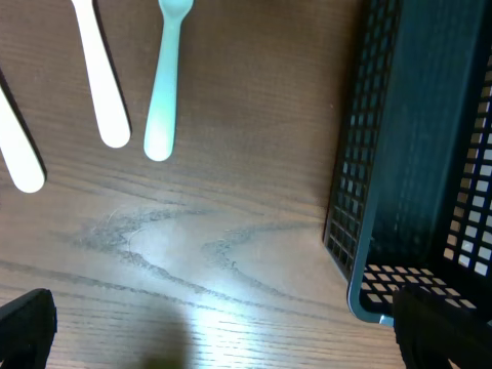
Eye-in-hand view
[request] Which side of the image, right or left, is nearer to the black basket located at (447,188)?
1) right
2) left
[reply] 1
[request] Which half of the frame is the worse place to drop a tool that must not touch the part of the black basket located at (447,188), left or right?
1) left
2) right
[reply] 2
